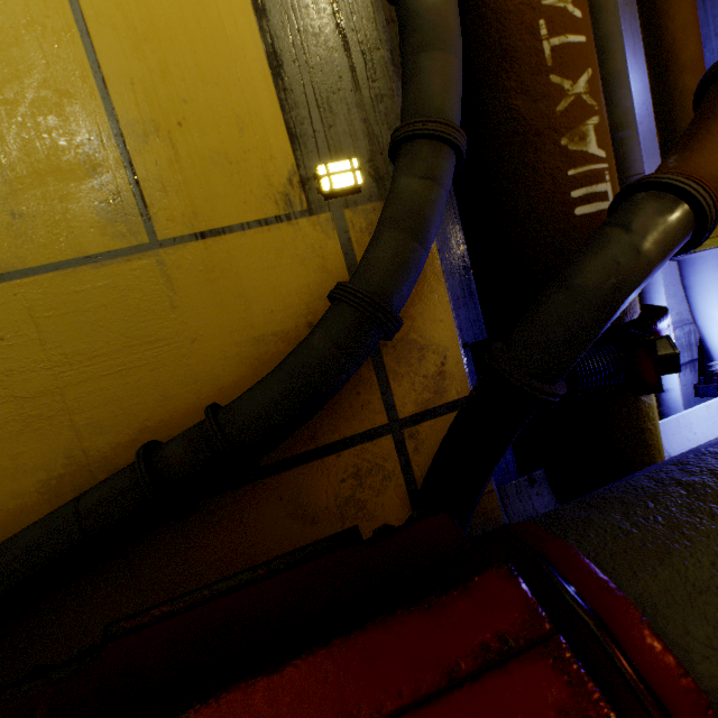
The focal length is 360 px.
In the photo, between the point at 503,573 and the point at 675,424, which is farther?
the point at 675,424

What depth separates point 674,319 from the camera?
2.66 metres

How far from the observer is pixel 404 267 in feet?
4.61

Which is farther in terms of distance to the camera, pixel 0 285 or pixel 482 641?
pixel 0 285

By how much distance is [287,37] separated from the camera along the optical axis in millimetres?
1529

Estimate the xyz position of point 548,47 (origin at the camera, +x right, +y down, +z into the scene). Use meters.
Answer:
(0.80, -1.32, 1.52)

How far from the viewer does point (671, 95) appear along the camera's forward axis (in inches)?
83.6

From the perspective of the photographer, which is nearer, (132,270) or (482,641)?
(482,641)

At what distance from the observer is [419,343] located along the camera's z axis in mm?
1753

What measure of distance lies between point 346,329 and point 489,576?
89cm

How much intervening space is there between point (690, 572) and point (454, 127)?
154 centimetres

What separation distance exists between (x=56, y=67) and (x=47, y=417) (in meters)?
1.34

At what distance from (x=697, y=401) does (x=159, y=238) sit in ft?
12.3

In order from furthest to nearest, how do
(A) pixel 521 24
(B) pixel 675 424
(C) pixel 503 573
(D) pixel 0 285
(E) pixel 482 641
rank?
1. (B) pixel 675 424
2. (A) pixel 521 24
3. (D) pixel 0 285
4. (C) pixel 503 573
5. (E) pixel 482 641

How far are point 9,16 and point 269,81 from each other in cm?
93

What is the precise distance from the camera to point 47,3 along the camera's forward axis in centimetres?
134

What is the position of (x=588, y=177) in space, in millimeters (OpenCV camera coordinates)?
(1017, -803, 1592)

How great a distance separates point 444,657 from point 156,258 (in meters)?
1.61

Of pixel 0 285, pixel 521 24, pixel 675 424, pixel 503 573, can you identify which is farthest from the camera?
pixel 675 424

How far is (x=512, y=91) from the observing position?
158 cm

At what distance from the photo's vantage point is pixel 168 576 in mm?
1568

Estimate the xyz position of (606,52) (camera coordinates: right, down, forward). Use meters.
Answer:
(1.33, -1.65, 1.93)

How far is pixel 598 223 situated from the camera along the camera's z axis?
1617 millimetres
